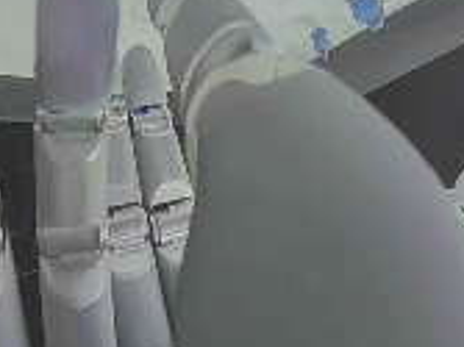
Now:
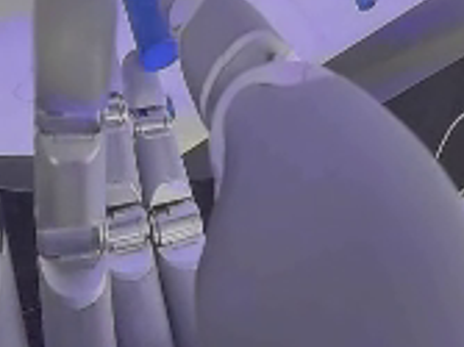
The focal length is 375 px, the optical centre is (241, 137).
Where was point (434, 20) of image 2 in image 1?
out of view
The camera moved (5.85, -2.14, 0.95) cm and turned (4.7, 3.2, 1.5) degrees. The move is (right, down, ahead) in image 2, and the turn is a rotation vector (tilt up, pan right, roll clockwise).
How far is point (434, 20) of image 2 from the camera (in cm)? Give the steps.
Match in image 1: out of view, so can't triangulate
Estimated depth ≈ 38.6 cm
